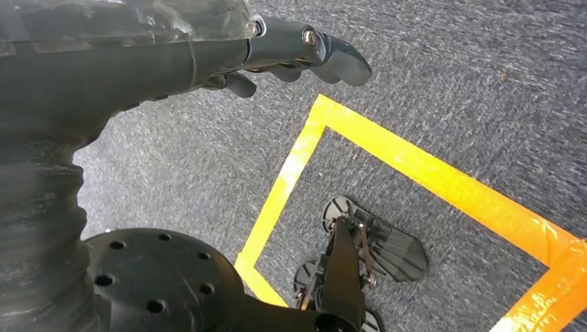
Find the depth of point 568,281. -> 41.9 cm
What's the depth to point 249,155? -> 80.3 cm
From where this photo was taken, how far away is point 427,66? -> 52.9 cm
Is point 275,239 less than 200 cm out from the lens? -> yes
